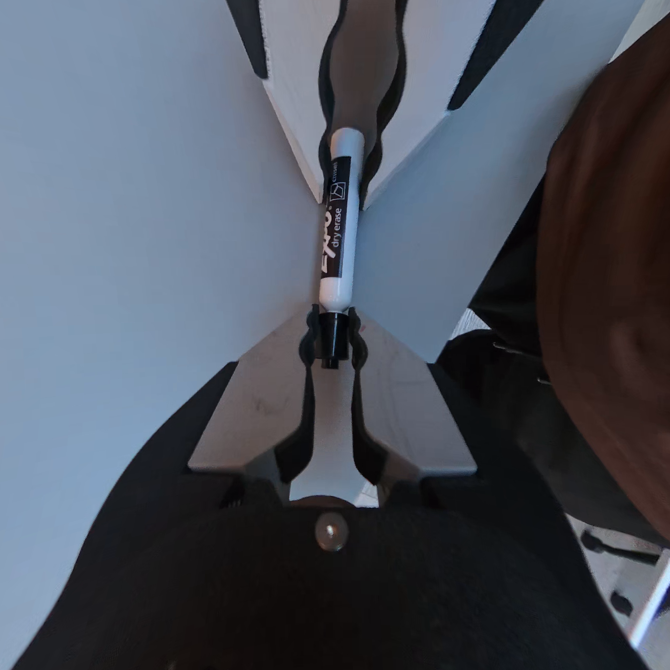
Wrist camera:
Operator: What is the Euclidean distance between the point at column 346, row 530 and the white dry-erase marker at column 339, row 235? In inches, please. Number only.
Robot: 4.7
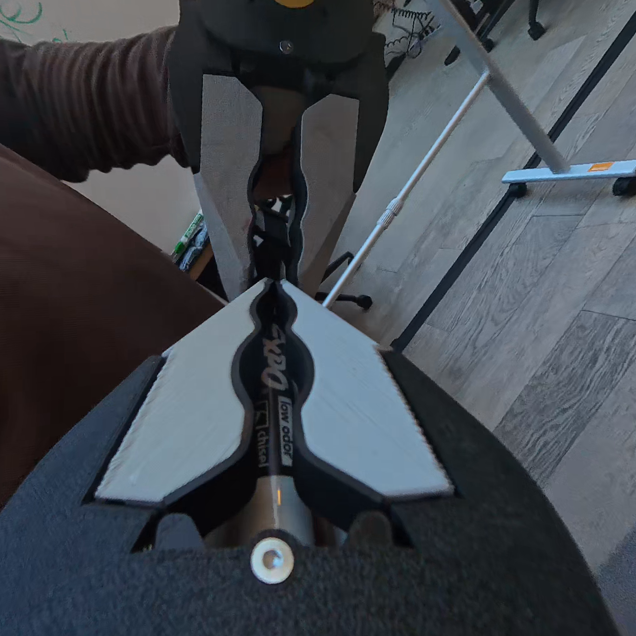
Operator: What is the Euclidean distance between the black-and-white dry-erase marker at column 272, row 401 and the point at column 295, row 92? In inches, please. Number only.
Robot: 5.8
